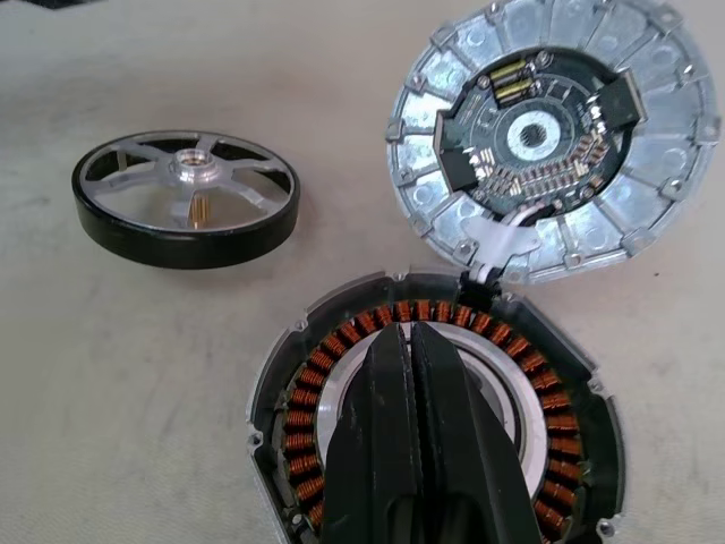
Comparing how far the spot at pixel x=478, y=258 and the spot at pixel x=442, y=407 are from the camera, the nearer is the spot at pixel x=442, y=407.
Between the spot at pixel x=358, y=258 and the spot at pixel x=139, y=490, the nearer to the camera turns out to be the spot at pixel x=139, y=490.
In camera coordinates, the spot at pixel x=523, y=176 has a depth of 137 millimetres.
